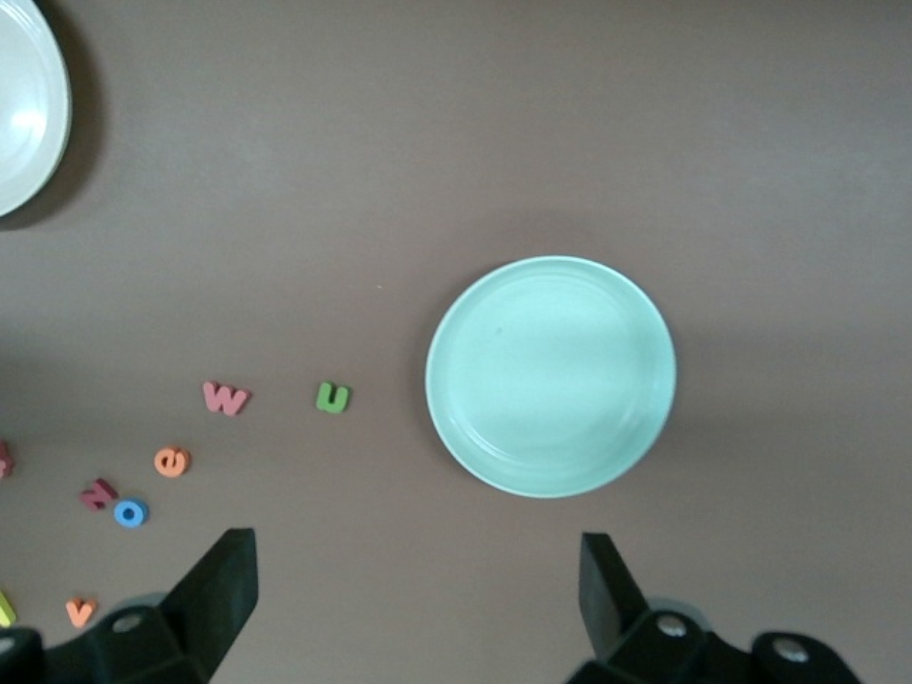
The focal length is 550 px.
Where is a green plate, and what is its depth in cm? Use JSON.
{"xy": [552, 374], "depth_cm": 46.0}
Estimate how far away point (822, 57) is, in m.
0.417
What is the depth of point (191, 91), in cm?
42.0
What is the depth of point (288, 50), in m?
0.414
